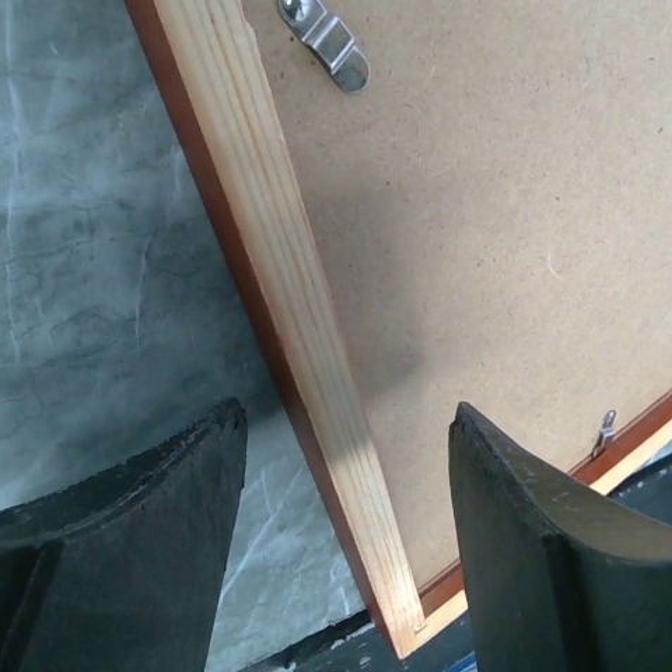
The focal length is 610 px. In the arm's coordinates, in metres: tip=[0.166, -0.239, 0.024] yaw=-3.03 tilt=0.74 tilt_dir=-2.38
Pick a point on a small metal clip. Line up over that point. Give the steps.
Small metal clip: pixel (319, 28)
Going straight down, the gripper lands at: (344, 410)
Error right in the image ≈ -0.002 m
Error up in the image ≈ 0.084 m
Image right, in the arm's axes = (cos(yaw), sin(yaw)) = (cos(-3.03), sin(-3.03)) = (-0.994, -0.111)
Image up, in the arm's axes = (-sin(yaw), cos(yaw)) = (0.111, -0.994)
Move = error right × image right + error up × image up = -0.002 × (-0.994, -0.111) + 0.084 × (0.111, -0.994) = (0.011, -0.083) m
Goal = tip + move = (0.166, -0.239) + (0.011, -0.083) = (0.177, -0.322) m
Distance to move = √(0.011² + (-0.083)²) = 0.084 m
Lined up already (within 0.02 m)? 0.084 ≥ 0.02, so no
